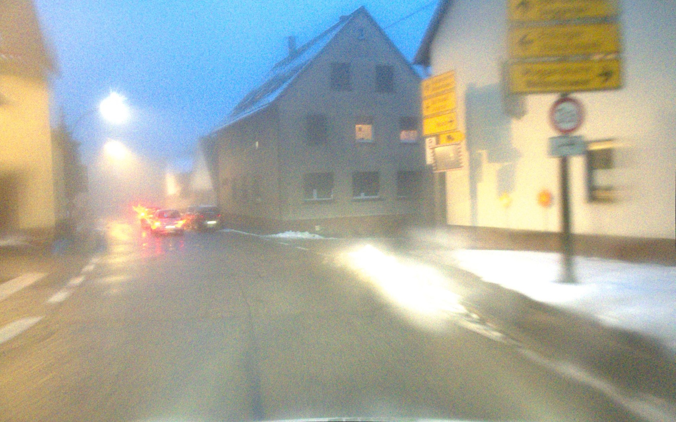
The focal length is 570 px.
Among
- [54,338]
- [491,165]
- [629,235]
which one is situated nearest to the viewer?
[54,338]

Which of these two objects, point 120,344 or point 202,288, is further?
point 202,288

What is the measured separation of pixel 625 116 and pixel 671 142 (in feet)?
3.85

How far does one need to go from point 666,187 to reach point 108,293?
11.0 metres

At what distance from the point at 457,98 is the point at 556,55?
6.30 meters

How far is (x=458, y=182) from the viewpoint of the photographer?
56.3 feet

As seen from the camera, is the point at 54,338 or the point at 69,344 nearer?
the point at 69,344

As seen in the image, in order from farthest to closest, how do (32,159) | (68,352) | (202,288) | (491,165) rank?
(32,159), (491,165), (202,288), (68,352)

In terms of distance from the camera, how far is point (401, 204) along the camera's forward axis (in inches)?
1294

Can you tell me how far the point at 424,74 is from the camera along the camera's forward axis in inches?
641

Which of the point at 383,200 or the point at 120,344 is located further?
the point at 383,200

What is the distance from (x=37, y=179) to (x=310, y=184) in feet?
45.9

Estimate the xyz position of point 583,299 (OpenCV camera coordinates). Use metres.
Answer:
(3.52, 1.29, 8.34)

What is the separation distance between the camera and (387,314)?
8.24 metres

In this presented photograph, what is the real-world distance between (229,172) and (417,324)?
34.8 m

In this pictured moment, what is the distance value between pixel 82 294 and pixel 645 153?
1141cm

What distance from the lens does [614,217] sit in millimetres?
12508

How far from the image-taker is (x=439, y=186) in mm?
16256

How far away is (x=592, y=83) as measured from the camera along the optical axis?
8.34 metres

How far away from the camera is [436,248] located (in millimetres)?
16259

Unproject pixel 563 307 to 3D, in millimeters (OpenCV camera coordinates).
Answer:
(3128, 1362, 8089)

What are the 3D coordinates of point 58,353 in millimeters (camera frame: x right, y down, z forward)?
(-3141, 1534, 6276)

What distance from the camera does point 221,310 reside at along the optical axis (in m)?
8.81
